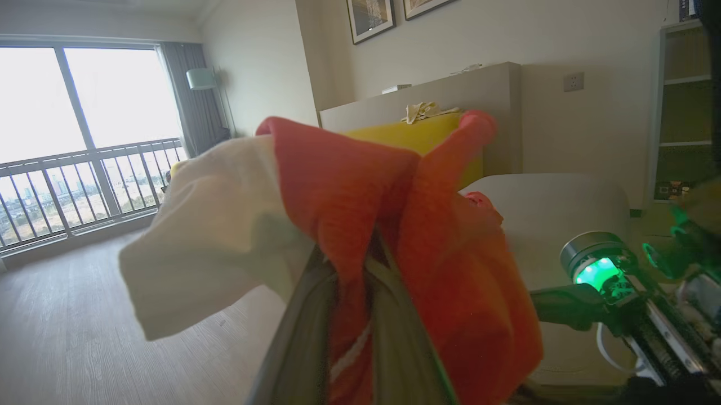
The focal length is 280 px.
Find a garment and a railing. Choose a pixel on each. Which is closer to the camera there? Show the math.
Garment: at (354, 186), depth ≈ 9.4 cm
Railing: at (69, 192), depth ≈ 276.0 cm
Compare the depths: 9.4 < 276.0
Closer to the camera: garment
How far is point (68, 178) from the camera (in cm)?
276.0
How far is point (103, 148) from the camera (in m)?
2.97
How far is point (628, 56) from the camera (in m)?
1.27
